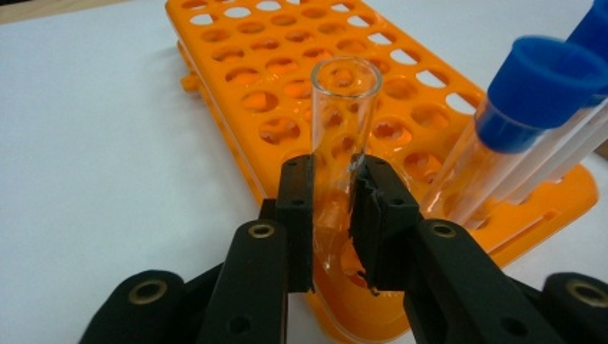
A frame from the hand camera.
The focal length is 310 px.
Depth to pixel (554,254), please. Roughly is fine. Tell me briefly.
Roughly 0.16 metres.
what depth is pixel (106,318) at
Roughly is fine. Tell me briefly.
Approximately 0.05 metres.
Straight-line distance, pixel (185,96) to pixel (106,318)? Roughly is fine. Tell me briefly.
Around 0.20 metres, point to point.
Find the depth of pixel (469,242). Roughly is fine. Tell me briefly.
The depth is 0.07 metres.
How far is pixel (331,181) from me, looking through this camera? Roughly is fine. Tell me briefly.
Its depth is about 0.08 metres.
Along the optical axis, what's the offset from pixel (564,207) to pixel (197,131)? Roughly is fine. Tell me briefly.
About 0.09 metres further away.
What's the distance to pixel (185,96) from the camera position? Roughly is fine. Tell me briefly.
Looks like 0.22 metres.
